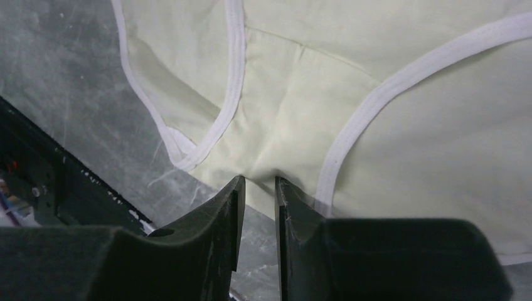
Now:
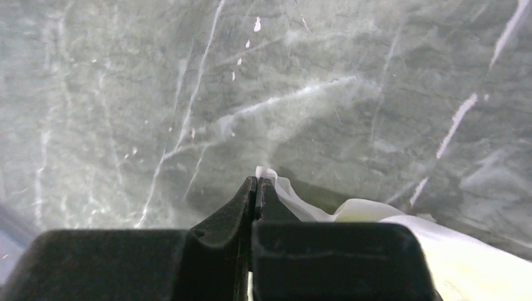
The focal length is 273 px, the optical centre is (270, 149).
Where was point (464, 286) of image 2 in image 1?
out of view
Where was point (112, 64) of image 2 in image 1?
out of view
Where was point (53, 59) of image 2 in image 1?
out of view
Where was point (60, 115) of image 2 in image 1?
out of view
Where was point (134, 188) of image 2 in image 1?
out of view
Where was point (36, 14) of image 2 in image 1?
out of view
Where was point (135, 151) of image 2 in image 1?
out of view
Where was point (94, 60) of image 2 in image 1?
out of view
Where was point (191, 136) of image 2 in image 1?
out of view
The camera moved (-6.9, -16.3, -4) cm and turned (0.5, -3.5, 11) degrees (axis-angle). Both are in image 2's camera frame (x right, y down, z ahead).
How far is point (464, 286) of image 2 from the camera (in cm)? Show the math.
Same point in image 1: out of view, so can't triangulate
Estimated depth ≈ 13.5 cm
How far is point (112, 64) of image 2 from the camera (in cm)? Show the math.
Same point in image 1: out of view, so can't triangulate
Estimated depth ≈ 19.1 cm
